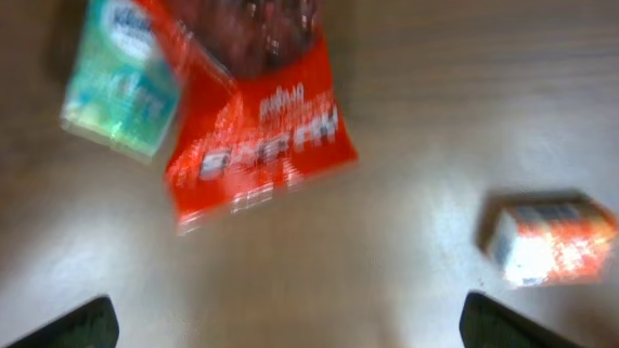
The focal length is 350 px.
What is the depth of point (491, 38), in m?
0.203
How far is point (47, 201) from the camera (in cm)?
24.2
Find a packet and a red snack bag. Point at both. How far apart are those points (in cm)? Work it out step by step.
Packet: pixel (123, 90), depth ≈ 18.0 cm
Red snack bag: pixel (265, 136), depth ≈ 18.1 cm
Difference in the image plane ≈ 7.7 cm
Depth difference = 18.1 − 18.0 = 0.1 cm
Distance = √(difference in the image plane² + depth difference²) = √(7.7² + 0.1²) = 7.7 cm
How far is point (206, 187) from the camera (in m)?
0.189
